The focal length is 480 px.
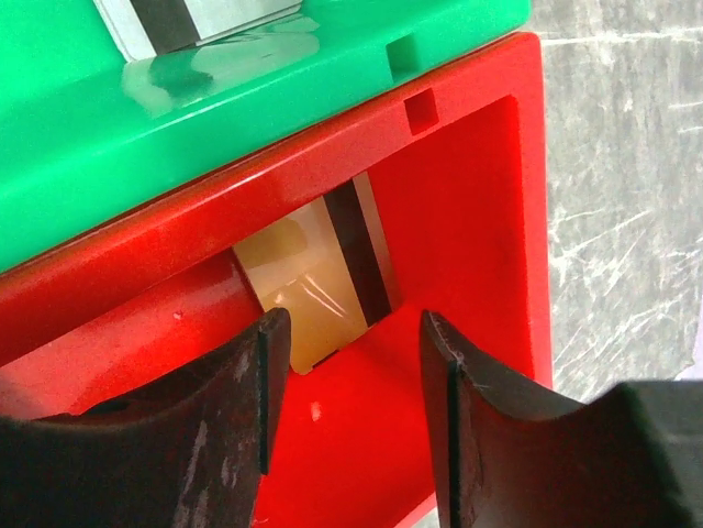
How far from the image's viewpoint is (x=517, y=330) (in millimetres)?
144

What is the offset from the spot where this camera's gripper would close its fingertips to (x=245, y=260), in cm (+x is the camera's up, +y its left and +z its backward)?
(1.9, 3.7, -1.4)

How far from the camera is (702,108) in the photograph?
0.308 meters

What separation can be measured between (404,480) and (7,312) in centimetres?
11.8

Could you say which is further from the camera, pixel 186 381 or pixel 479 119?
pixel 479 119

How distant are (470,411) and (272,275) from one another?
0.360ft

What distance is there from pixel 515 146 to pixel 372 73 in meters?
0.043

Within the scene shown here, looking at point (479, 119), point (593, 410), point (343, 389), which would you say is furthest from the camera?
point (343, 389)

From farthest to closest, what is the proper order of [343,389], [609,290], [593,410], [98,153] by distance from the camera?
1. [609,290]
2. [343,389]
3. [98,153]
4. [593,410]

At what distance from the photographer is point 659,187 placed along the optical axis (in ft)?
1.028

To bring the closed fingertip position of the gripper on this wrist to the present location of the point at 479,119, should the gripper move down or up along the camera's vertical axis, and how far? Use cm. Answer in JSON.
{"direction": "up", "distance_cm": 5.3}

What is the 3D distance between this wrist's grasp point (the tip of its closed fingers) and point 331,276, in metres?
0.037

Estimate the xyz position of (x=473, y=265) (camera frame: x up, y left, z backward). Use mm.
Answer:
(-1, -38, -146)

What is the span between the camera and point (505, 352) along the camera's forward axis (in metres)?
0.156

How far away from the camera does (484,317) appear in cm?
15.6

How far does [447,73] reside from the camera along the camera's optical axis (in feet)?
0.295

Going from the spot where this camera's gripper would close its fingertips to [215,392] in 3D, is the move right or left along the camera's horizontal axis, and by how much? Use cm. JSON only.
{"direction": "left", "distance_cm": 2.5}

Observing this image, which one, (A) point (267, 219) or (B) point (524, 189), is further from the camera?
(B) point (524, 189)

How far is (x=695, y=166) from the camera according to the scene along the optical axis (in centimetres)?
33.1

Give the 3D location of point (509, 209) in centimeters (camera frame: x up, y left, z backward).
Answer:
(1.4, -4.1, -12.0)

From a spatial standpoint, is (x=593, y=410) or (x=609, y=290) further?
(x=609, y=290)

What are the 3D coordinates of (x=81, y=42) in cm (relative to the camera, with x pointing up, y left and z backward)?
(5.6, 6.8, -12.1)

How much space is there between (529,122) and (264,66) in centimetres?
6.0

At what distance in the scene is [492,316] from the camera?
0.497 ft

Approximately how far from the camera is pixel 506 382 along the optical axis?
0.278 ft

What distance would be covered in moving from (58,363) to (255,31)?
0.113 meters

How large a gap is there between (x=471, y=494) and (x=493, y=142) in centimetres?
7.8
